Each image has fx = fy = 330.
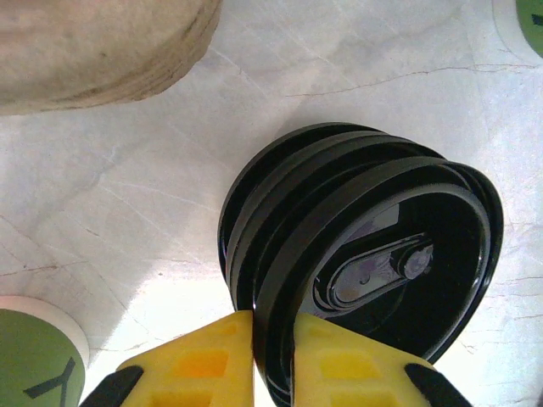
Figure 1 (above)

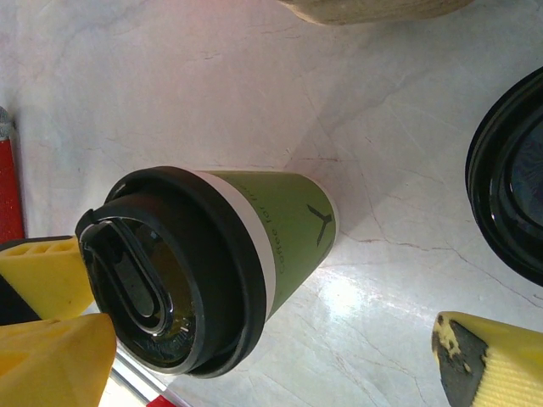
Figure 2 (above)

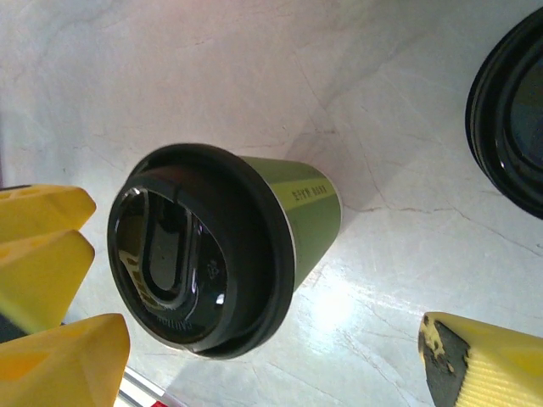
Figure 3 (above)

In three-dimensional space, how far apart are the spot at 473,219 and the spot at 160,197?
Around 16.2 centimeters, point to point.
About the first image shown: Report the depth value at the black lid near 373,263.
That's 10.9 centimeters.
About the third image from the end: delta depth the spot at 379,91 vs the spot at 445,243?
Looks like 2.7 centimeters.
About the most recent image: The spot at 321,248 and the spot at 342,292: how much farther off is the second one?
My estimate is 5.5 centimeters.
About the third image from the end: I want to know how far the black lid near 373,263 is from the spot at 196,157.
About 8.1 centimeters apart.
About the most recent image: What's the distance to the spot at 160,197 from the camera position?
Looks like 11.7 centimeters.
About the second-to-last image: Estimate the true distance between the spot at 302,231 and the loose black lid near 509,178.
~8.7 centimeters
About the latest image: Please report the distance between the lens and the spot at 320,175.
It's 20.8 centimeters away.
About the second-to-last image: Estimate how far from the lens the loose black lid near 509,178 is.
About 13.0 centimeters from the camera.
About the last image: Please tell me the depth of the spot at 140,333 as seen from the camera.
Around 34.7 centimeters.
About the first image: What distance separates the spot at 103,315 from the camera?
Maybe 15.4 centimeters.
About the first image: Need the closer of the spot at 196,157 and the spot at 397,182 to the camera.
the spot at 397,182
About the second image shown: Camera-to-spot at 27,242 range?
Roughly 19.1 centimeters from the viewpoint.
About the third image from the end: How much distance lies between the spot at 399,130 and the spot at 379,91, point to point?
2.0 centimeters
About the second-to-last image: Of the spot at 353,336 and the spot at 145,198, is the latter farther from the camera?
No
